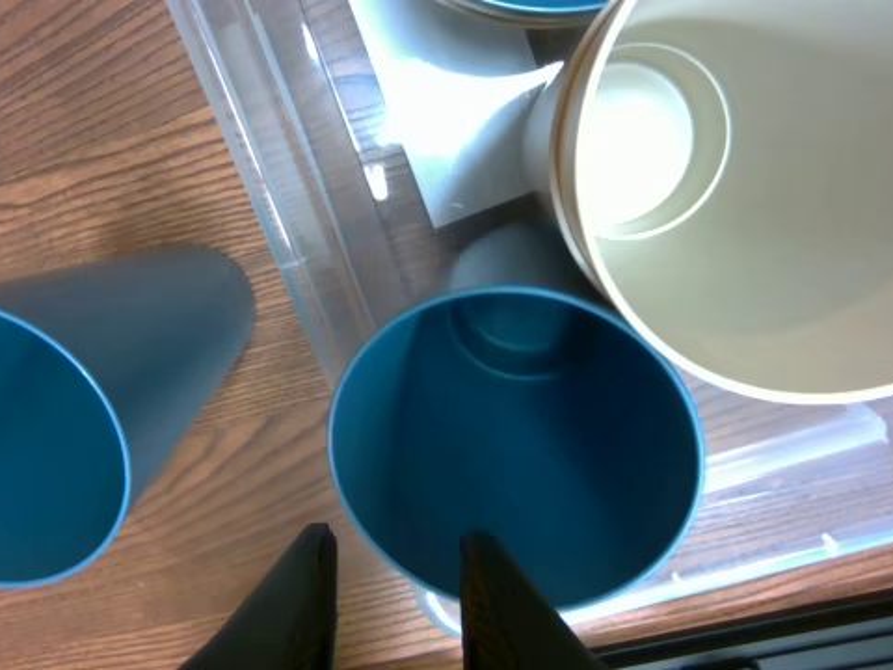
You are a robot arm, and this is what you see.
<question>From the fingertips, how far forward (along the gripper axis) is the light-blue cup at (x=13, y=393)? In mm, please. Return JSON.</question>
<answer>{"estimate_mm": 137}</answer>
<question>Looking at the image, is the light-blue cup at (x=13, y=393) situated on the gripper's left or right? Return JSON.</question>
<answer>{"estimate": "left"}</answer>
